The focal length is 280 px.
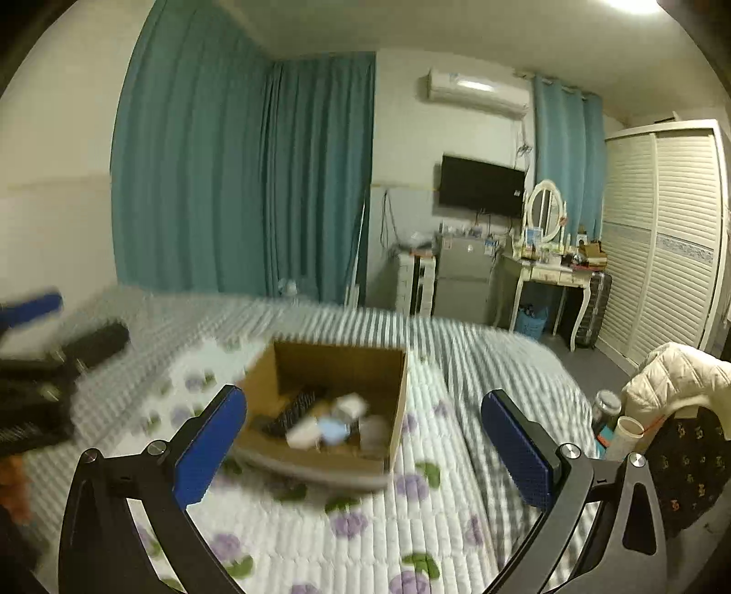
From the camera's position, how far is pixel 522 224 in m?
2.001

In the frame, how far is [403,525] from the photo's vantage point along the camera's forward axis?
0.259 m

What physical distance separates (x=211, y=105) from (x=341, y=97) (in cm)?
118.5

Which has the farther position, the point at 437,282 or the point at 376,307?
the point at 376,307

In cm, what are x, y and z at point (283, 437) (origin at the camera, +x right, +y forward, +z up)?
(-10.8, 33.2, -17.1)

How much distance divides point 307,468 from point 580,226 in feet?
9.093

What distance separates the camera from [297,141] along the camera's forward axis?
6.863 ft

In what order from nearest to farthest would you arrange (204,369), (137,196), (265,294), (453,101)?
(204,369) < (137,196) < (453,101) < (265,294)

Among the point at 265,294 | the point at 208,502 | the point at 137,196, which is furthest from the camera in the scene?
the point at 265,294

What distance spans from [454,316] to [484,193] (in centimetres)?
103.0

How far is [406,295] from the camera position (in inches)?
77.41

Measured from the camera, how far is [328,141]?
206.6 centimetres

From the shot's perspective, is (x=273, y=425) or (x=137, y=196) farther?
(x=137, y=196)

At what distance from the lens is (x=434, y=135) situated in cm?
195.3

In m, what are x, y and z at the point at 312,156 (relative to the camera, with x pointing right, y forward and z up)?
(-0.455, 2.127, 1.275)

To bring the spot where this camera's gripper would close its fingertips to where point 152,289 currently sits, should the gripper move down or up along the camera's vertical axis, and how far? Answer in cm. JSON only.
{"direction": "up", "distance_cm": 12.1}

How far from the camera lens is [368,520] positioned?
0.272 meters

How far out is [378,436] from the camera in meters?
0.362

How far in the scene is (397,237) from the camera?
7.363 feet

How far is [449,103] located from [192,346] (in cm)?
245.8

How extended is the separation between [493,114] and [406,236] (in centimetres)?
138.0

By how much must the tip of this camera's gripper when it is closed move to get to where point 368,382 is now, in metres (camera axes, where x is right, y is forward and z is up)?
(0.002, 0.332, -0.090)

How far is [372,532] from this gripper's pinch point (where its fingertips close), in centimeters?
26.4

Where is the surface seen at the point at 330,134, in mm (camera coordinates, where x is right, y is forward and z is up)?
(-298, 2047, 1453)

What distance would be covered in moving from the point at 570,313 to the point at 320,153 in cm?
258.3

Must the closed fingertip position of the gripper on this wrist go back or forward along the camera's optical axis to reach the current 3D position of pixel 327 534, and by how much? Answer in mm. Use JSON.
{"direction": "forward", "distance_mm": 124}

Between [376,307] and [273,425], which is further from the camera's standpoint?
[376,307]
